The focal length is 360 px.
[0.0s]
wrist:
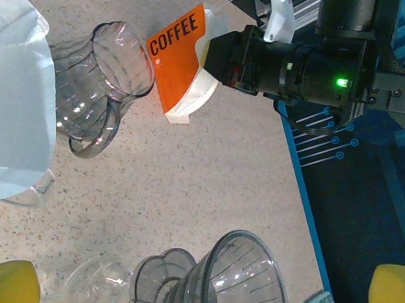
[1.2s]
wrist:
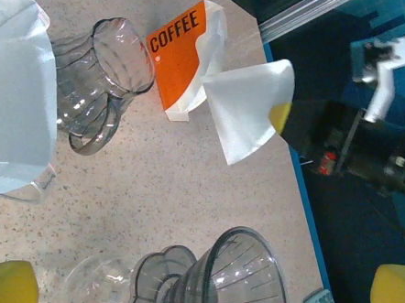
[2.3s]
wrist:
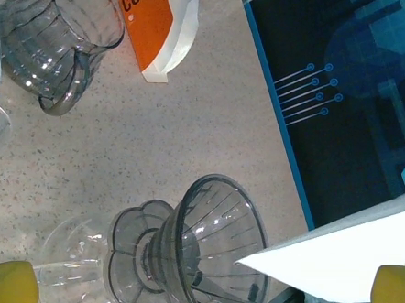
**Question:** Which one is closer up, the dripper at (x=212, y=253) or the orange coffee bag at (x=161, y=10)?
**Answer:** dripper

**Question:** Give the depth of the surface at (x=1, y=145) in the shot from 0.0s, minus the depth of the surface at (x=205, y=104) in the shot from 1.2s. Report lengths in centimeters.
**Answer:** -46.0

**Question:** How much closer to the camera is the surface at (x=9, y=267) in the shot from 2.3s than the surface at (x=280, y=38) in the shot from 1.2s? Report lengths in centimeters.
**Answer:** 85.6

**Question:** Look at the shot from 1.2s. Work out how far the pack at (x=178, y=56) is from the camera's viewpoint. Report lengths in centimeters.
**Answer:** 48.3

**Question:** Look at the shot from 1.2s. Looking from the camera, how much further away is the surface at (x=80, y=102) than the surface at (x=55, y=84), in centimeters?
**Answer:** 16.9

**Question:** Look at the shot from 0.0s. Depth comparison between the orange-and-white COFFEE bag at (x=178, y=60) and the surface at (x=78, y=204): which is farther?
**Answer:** orange-and-white COFFEE bag at (x=178, y=60)

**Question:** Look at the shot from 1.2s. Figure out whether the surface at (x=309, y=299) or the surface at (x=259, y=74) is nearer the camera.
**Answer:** surface at (x=259, y=74)

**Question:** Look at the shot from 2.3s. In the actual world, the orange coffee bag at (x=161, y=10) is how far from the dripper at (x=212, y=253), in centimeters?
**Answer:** 32.1

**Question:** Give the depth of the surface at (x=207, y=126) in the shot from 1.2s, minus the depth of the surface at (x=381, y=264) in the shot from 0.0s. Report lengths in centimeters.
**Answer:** -15.6

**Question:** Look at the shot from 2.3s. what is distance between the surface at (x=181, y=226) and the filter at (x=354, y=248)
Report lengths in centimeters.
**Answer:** 10.5

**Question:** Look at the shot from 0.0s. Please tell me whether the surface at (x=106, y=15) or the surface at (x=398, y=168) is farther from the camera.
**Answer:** surface at (x=398, y=168)

